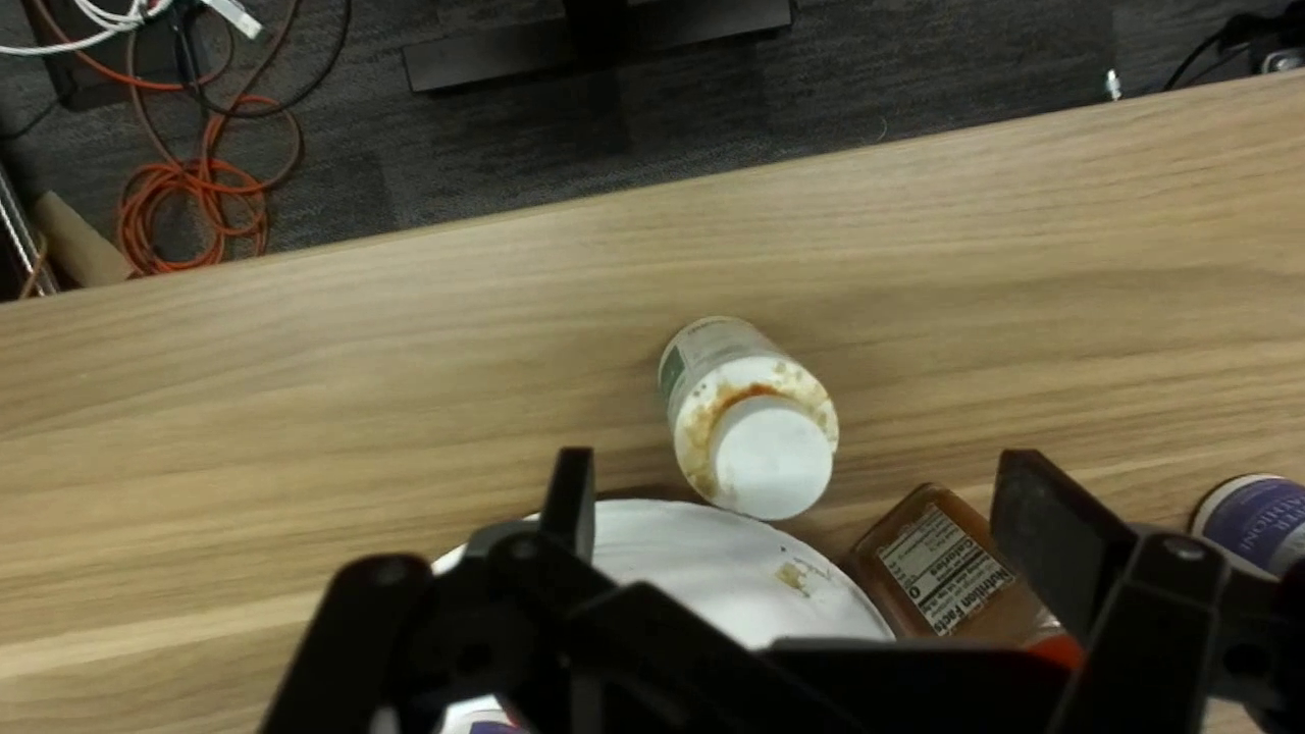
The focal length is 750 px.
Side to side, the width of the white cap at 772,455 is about 3 centimeters.
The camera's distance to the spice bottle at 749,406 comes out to 17 centimeters.
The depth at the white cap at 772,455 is 17 centimeters.
